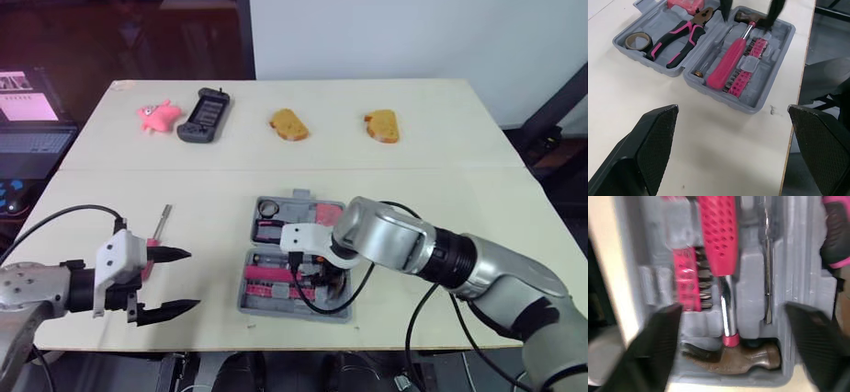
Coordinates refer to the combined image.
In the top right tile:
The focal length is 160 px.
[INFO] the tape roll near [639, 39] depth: 26 centimeters
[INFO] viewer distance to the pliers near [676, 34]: 26 centimeters
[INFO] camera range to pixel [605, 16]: 29 centimeters
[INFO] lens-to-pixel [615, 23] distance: 28 centimeters
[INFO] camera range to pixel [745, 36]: 27 centimeters
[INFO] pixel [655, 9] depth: 29 centimeters
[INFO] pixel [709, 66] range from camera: 25 centimeters
